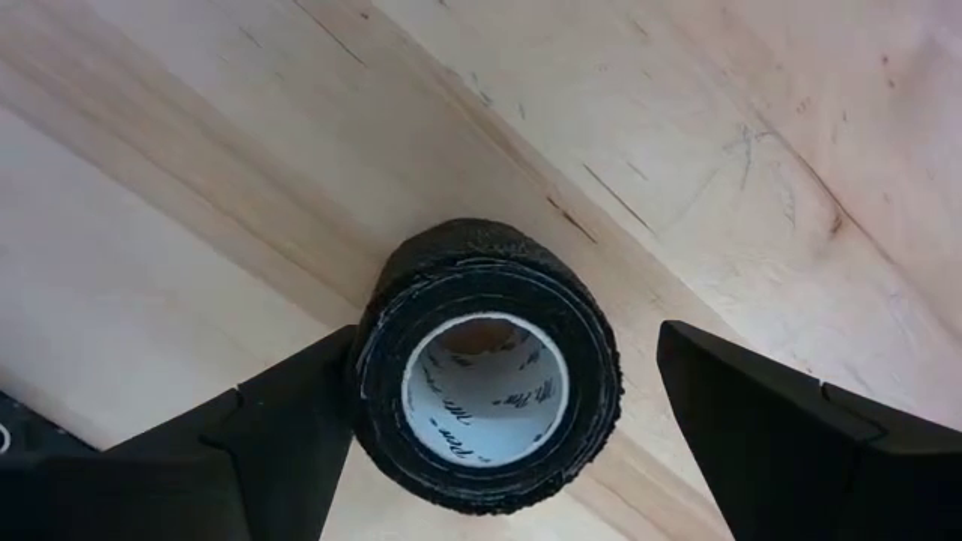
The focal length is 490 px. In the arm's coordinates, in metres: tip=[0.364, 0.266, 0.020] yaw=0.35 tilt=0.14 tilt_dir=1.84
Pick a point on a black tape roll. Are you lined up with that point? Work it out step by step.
Black tape roll: pixel (469, 269)
Going straight down, the gripper lands at: (526, 350)
Offset right in the picture ≈ -0.013 m
Offset up in the picture ≈ 0.024 m
Picture right, in the arm's axes = (cos(yaw), sin(yaw)) = (cos(0.35), sin(0.35)) = (0.939, 0.343)
Picture up, in the arm's axes = (-sin(yaw), cos(yaw)) = (-0.343, 0.939)
Move = offset right × picture right + offset up × picture up = -0.013 × (0.939, 0.343) + 0.024 × (-0.343, 0.939) = (-0.020, 0.018) m
Target = tip + move = (0.364, 0.266) + (-0.020, 0.018) = (0.344, 0.284) m
Distance to move = √((-0.020)² + 0.018²) = 0.027 m
Lined up (within 0.02 m)? 0.027 ≥ 0.02, so no
